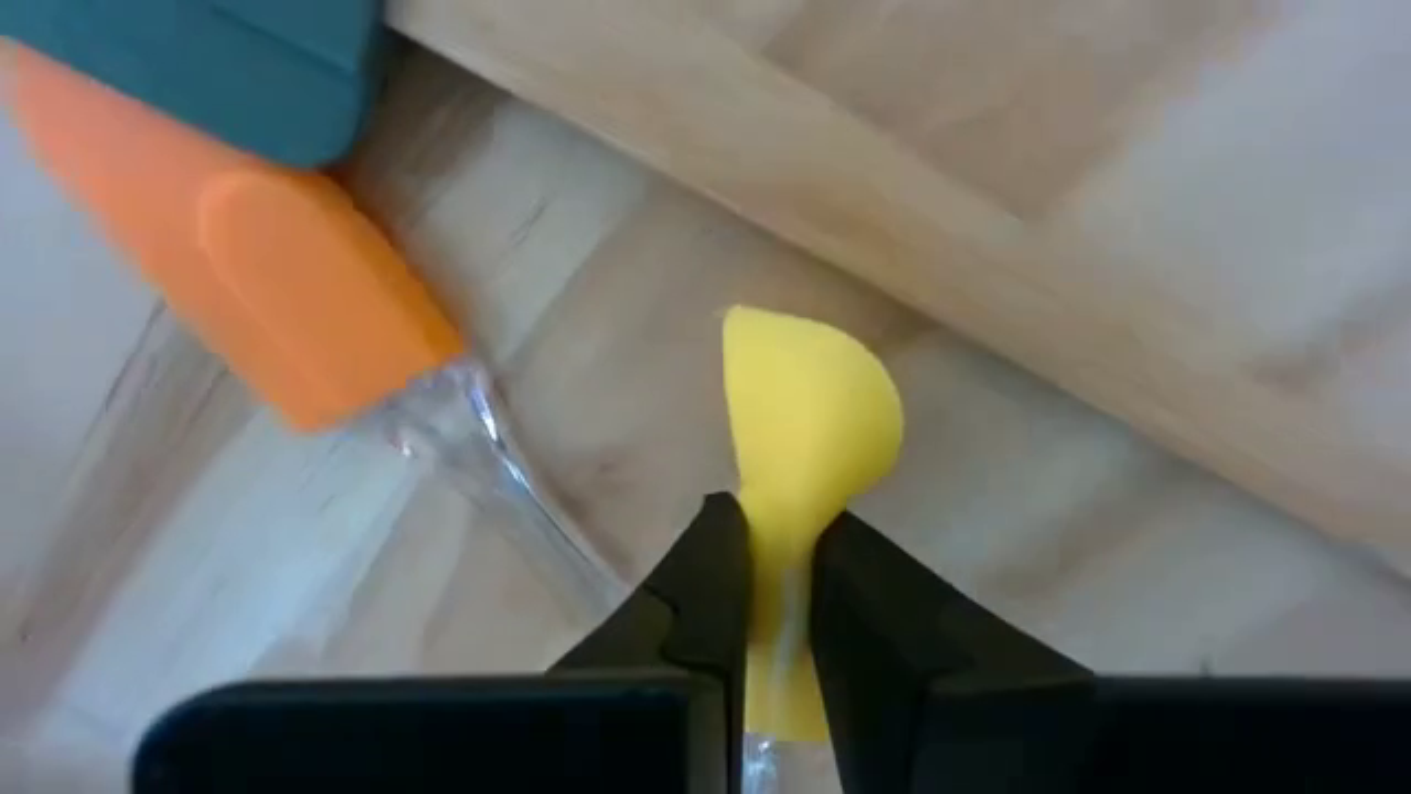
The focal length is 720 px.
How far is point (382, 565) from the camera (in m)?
0.129
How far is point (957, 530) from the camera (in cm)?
12.4
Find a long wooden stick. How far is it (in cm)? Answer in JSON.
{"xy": [614, 62], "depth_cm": 8.8}
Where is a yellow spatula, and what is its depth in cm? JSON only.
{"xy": [810, 393], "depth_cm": 9.5}
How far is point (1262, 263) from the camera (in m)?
0.101
